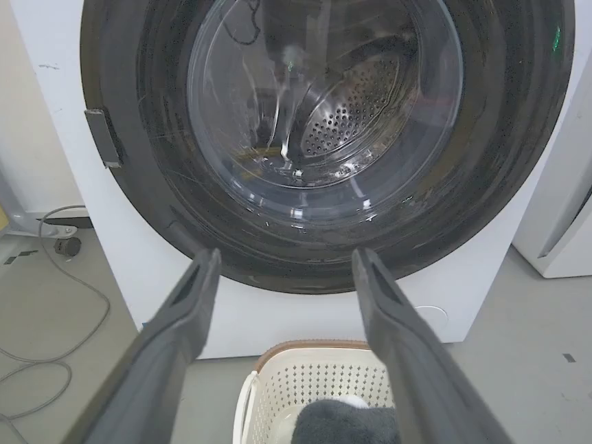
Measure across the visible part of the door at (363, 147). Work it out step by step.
Actual size: about 47.1 cm
Endpoints: (115, 147), (544, 147)
Size in the image = 544 - 115 = 429 px
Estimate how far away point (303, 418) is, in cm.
48.4
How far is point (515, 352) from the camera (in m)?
0.67
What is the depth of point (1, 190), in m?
0.91
